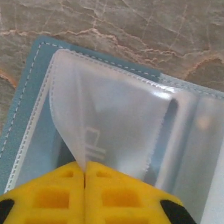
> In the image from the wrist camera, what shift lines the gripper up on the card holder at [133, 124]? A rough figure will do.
right 19 millimeters, up 13 millimeters
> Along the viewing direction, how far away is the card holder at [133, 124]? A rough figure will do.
101 millimeters
